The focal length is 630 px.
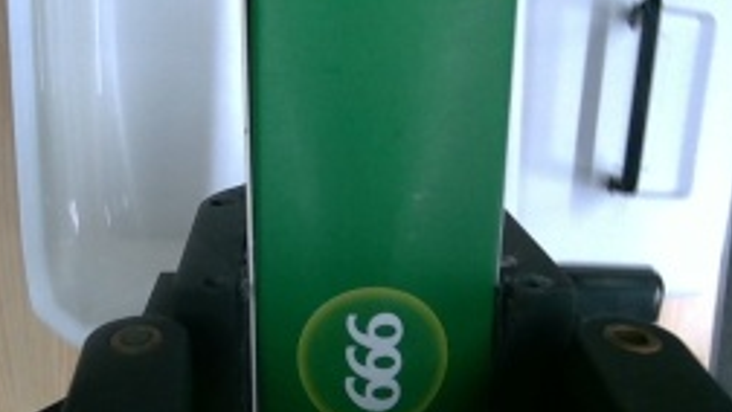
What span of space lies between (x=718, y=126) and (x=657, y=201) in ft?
0.196

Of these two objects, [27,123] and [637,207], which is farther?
[637,207]

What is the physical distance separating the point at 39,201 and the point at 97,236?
12.8cm

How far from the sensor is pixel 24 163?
191 mm

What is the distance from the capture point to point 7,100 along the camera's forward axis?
29.6 centimetres

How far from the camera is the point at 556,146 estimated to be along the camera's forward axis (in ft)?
1.199

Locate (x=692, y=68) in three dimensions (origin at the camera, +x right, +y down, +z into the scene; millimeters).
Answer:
(189, -81, 390)

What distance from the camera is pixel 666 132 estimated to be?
0.391m

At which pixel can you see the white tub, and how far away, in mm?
(117, 76), 310 mm

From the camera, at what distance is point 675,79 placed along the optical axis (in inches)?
15.26

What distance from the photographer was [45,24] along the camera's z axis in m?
0.280

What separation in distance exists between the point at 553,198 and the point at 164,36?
231mm

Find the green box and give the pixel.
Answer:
(381, 192)

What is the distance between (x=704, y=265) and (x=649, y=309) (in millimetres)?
56

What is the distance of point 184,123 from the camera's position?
0.324 m

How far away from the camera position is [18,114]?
0.189m

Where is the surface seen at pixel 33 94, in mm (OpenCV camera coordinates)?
(-106, -36, 190)

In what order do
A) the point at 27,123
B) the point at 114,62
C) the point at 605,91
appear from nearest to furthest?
the point at 27,123
the point at 114,62
the point at 605,91

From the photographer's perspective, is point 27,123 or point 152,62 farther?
point 152,62
